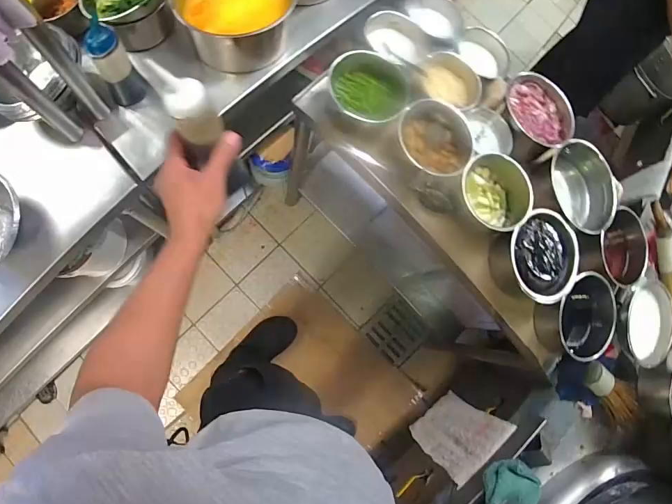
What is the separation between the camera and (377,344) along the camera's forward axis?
1.492 meters

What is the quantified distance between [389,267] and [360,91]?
0.694 metres

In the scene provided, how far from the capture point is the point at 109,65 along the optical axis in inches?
20.63

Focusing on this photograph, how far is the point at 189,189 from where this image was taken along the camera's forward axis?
476mm

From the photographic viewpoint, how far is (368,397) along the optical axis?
145.8 cm

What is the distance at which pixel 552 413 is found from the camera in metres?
0.736

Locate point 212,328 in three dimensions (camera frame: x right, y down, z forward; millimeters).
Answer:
(-419, 266, 1418)

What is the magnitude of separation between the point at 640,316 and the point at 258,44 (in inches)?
34.41

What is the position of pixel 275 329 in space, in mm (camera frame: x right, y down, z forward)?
(-203, 263, 1429)

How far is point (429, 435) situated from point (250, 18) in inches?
38.55

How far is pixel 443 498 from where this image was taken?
0.724m

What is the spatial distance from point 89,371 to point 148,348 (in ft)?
0.222

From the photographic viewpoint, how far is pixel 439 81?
76.3 centimetres

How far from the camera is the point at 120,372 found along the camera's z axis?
373mm

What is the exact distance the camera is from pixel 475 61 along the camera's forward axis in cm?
76.0

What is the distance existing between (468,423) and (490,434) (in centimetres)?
10.3

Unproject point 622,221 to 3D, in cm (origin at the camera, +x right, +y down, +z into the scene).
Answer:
(66.2, -6.4, 81.1)

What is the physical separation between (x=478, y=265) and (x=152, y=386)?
0.607 m
